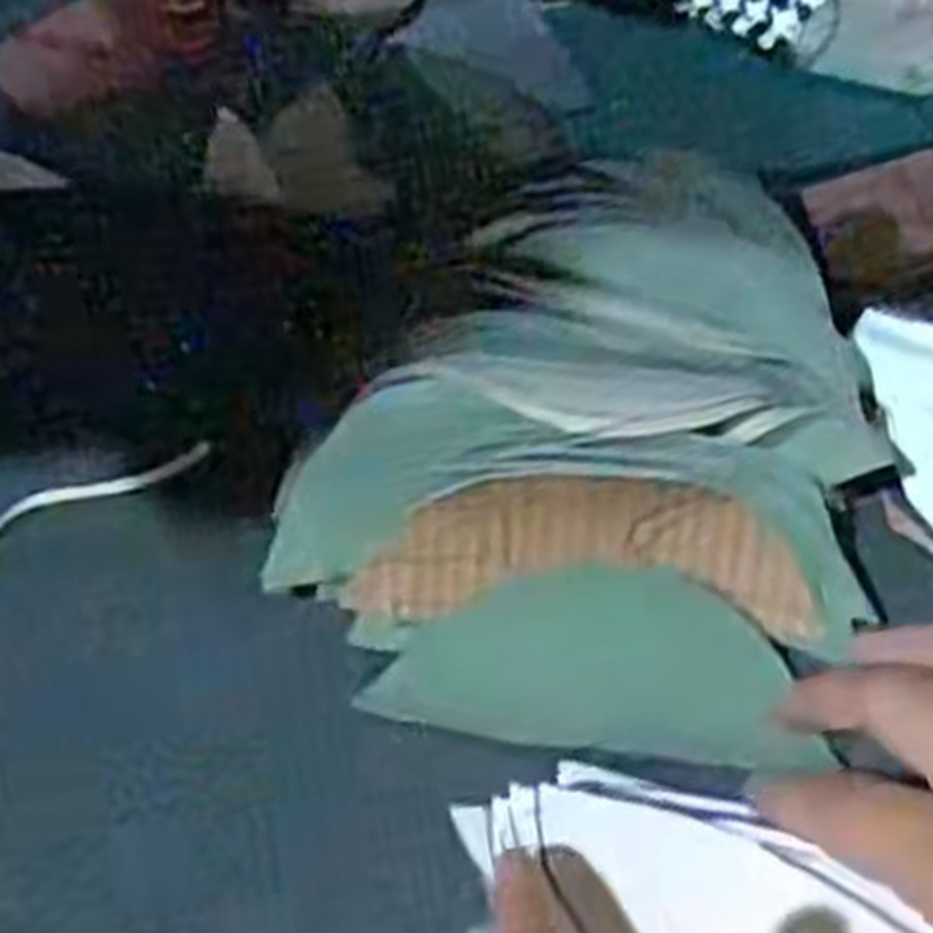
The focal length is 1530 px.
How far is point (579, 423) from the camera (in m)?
0.34
